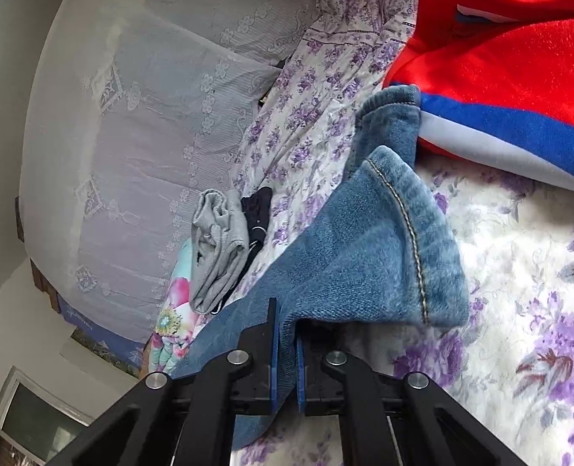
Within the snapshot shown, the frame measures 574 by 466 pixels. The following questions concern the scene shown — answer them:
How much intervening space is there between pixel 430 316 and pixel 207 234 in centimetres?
47.0

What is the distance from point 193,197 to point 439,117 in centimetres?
83.5

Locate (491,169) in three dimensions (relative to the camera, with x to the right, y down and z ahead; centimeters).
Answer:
(10.3, -3.3, 10.0)

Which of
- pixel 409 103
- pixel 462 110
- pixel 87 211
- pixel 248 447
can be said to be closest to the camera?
pixel 462 110

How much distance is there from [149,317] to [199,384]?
133.7 centimetres

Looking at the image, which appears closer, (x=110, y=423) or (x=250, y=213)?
(x=110, y=423)

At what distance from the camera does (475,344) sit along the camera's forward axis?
7.6 centimetres

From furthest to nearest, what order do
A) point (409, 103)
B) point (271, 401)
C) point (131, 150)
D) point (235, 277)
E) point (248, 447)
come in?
point (131, 150) > point (235, 277) > point (248, 447) > point (409, 103) > point (271, 401)

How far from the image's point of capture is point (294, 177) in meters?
0.48

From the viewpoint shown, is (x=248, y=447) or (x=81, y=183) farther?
(x=81, y=183)

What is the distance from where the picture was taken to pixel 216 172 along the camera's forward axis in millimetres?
783

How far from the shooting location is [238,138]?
69.5 cm

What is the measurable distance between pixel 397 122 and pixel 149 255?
1.05 meters

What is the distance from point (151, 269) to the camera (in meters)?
1.01

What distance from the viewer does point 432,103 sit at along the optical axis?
0.14m

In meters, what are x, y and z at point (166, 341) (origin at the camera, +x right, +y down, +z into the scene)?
(-0.324, 0.290, 0.612)

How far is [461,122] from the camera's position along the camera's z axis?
0.11m

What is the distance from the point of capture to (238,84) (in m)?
0.60

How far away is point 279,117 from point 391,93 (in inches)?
18.22

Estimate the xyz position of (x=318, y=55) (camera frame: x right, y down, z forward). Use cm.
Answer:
(7.2, -40.6, 50.1)

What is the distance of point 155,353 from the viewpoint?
67.6 cm

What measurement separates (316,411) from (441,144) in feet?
0.47

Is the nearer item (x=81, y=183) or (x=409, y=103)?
(x=409, y=103)
